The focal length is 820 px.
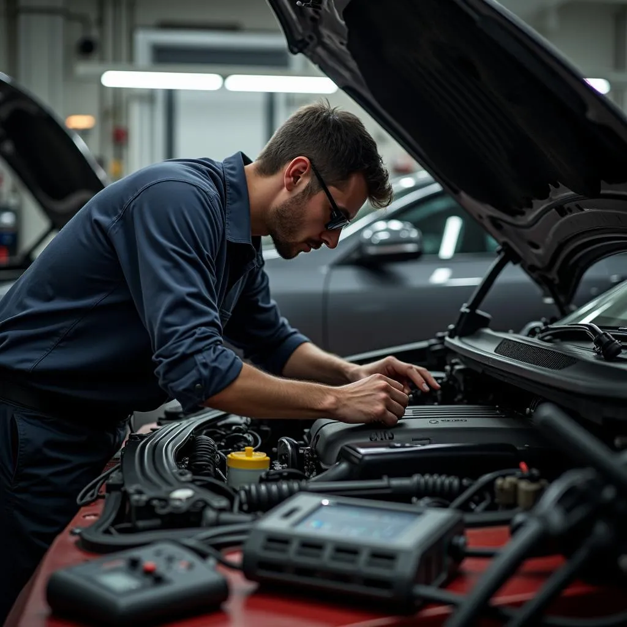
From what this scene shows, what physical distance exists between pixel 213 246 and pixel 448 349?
0.92 metres

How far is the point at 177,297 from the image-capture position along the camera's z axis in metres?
1.49

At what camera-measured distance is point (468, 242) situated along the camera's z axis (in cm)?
430

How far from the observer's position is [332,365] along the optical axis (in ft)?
7.36

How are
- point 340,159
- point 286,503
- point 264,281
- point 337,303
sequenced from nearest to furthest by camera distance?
point 286,503
point 340,159
point 264,281
point 337,303

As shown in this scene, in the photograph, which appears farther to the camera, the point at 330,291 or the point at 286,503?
the point at 330,291

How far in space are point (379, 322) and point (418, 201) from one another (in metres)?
0.74

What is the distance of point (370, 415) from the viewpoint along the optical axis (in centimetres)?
158

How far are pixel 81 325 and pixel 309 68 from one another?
25.9 ft

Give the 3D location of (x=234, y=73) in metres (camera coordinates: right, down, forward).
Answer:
(-0.75, -2.30, 7.86)

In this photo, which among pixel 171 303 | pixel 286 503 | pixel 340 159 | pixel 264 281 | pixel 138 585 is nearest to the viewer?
pixel 138 585

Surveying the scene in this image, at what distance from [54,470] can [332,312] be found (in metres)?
2.34

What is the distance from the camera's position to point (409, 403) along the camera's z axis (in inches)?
79.0

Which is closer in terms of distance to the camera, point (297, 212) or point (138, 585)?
point (138, 585)

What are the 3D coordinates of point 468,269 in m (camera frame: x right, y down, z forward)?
(0.77, -0.22, 4.11)

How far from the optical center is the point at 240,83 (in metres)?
8.00

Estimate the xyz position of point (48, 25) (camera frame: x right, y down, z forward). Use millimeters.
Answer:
(-2867, -3119, 8875)

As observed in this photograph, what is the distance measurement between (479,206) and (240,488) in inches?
46.1

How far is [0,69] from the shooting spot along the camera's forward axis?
8.99 metres

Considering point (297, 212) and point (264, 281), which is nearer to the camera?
point (297, 212)

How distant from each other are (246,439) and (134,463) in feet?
1.49

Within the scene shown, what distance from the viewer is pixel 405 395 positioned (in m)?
1.63

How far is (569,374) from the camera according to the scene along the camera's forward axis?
1.46 meters
